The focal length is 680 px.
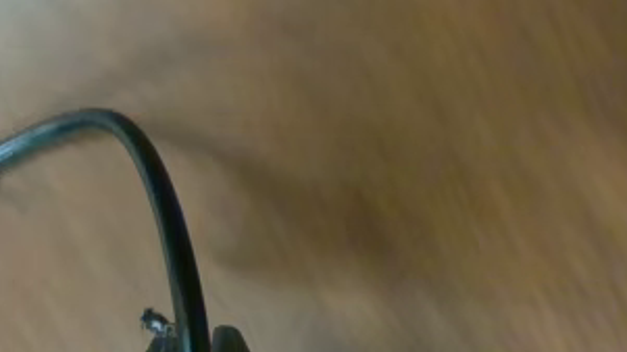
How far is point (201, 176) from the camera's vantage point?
112mm

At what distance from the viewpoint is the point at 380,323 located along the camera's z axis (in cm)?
11.4

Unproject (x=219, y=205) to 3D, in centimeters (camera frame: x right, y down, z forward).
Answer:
(-1.6, 0.5, 11.3)

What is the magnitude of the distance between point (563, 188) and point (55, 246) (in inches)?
3.31

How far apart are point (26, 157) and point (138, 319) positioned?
0.04m

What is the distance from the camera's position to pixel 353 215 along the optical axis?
0.366 feet

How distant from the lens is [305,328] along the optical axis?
0.377ft

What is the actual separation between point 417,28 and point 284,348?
5.6cm

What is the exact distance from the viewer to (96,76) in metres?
0.11

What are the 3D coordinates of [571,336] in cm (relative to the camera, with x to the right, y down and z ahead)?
(3.9, 2.4, 11.2)

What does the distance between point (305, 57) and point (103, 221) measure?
45mm

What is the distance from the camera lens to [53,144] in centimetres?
11.3

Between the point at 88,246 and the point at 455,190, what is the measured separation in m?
0.06

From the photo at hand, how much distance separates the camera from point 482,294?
0.11 meters

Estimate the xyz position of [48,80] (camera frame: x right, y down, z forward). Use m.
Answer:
(-0.046, -0.017, 0.112)

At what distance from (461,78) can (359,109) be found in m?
0.02

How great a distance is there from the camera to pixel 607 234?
0.11m

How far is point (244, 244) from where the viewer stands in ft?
0.37
